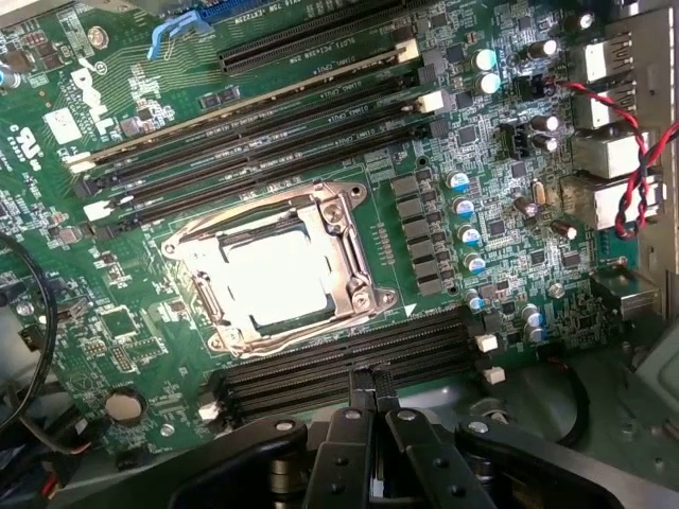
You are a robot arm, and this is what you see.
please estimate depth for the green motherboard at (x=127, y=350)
22.6 cm
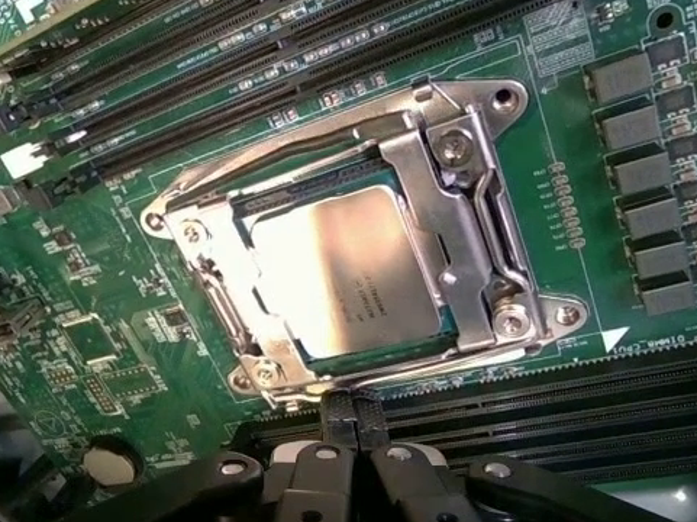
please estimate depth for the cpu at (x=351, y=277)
14.2 cm
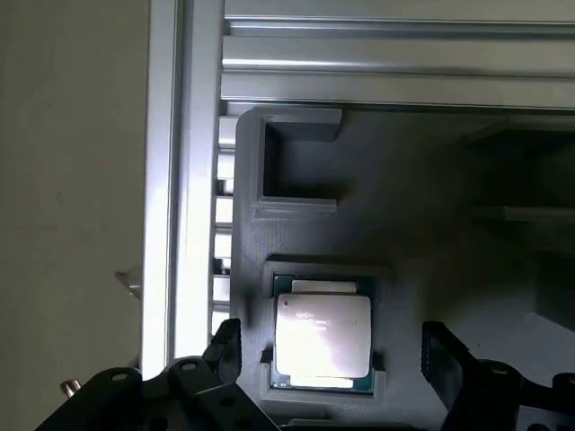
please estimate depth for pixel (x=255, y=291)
16.9 cm
